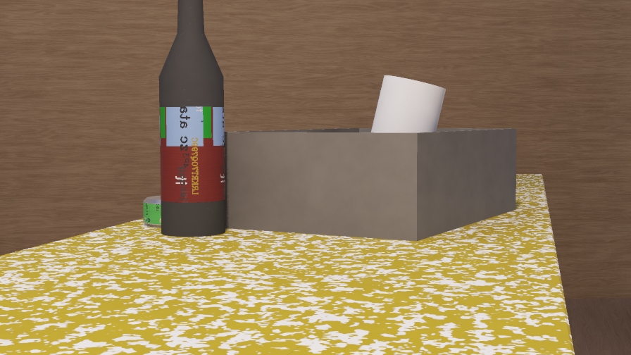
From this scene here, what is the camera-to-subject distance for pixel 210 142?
103.8cm

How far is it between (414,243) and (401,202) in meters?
0.051

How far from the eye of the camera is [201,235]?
1039 mm

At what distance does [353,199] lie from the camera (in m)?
1.027

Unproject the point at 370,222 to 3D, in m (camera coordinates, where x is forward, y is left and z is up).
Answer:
(1.019, -0.063, -0.051)

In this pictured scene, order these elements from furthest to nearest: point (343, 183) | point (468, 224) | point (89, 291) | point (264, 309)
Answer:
point (468, 224) > point (343, 183) > point (89, 291) > point (264, 309)

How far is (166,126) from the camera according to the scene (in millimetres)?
1038

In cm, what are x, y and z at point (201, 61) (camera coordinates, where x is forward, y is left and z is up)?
(103.4, 13.1, 13.4)

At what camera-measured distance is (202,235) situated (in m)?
1.040

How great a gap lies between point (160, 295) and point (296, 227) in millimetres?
385

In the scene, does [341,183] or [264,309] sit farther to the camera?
[341,183]

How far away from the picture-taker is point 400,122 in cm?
106.2

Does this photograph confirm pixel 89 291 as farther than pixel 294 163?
No

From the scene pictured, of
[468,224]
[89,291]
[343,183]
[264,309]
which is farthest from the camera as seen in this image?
[468,224]

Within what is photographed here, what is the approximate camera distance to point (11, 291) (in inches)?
28.14

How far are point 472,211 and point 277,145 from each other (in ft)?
0.903

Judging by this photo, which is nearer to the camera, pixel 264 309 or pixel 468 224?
pixel 264 309

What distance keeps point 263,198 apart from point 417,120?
209mm

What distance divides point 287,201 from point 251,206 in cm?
5.2

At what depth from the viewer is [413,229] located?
0.994 metres

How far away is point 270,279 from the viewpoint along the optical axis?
0.763 meters

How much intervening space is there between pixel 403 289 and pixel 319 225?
34.5cm

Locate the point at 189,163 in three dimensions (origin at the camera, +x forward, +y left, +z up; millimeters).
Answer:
(1031, 145, 17)
